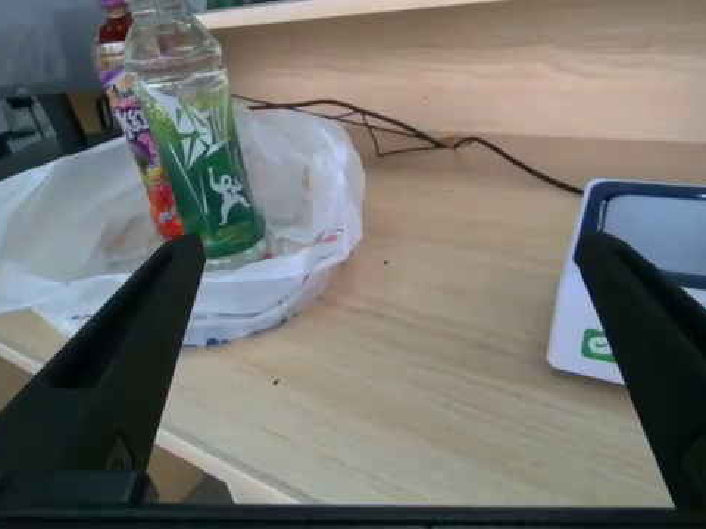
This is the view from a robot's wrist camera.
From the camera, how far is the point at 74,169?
About 0.448 meters.

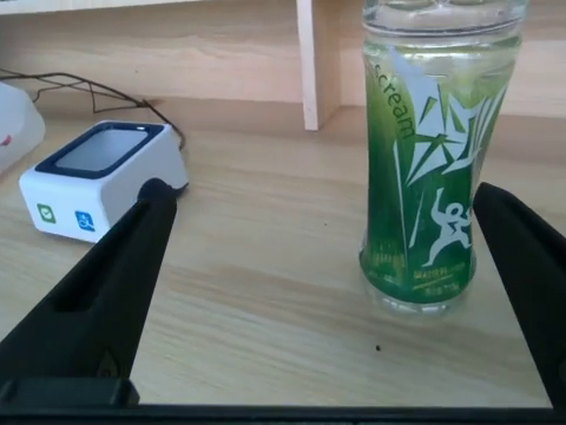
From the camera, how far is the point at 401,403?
About 0.199 meters.

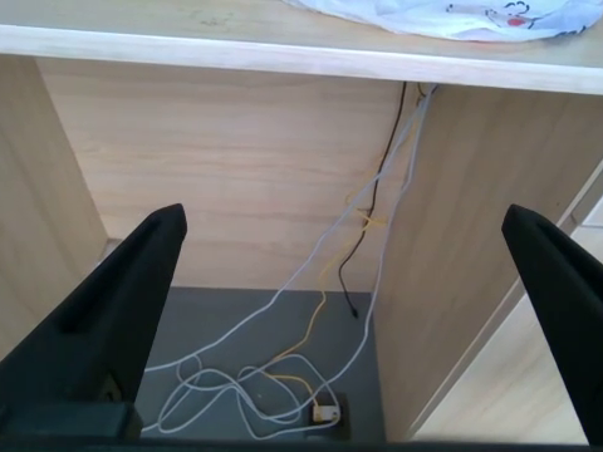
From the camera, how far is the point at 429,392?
About 0.748 meters.

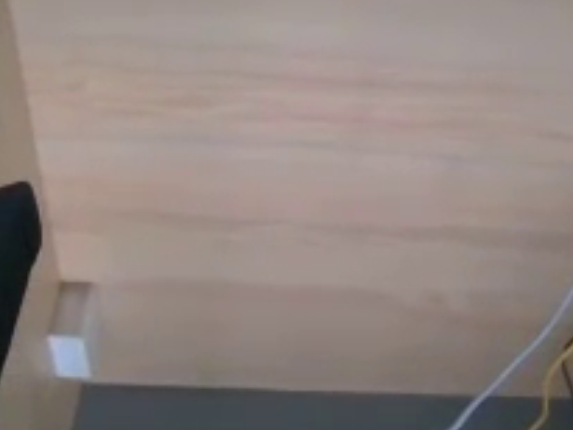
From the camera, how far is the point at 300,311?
About 1.128 meters.

